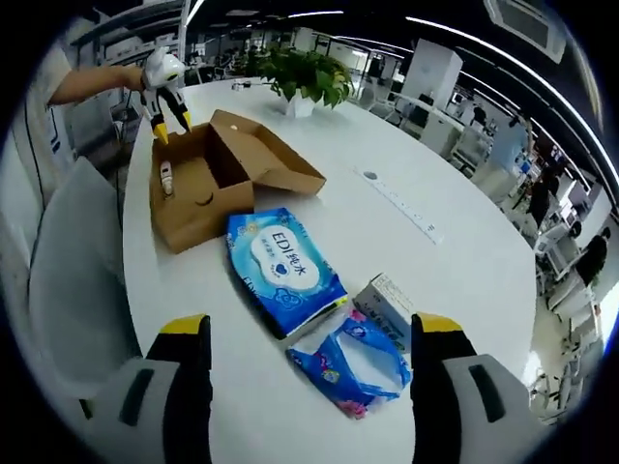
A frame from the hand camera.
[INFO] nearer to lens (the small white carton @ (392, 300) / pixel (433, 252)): small white carton @ (392, 300)
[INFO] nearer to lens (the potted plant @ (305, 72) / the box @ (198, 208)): box
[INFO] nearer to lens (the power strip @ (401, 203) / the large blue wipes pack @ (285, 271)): large blue wipes pack
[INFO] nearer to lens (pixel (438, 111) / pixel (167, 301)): pixel (167, 301)
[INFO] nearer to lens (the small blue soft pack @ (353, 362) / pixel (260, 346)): small blue soft pack @ (353, 362)
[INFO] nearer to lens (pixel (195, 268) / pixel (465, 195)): pixel (195, 268)
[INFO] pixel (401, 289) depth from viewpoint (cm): 30.8
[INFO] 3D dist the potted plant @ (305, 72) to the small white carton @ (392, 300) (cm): 72.3
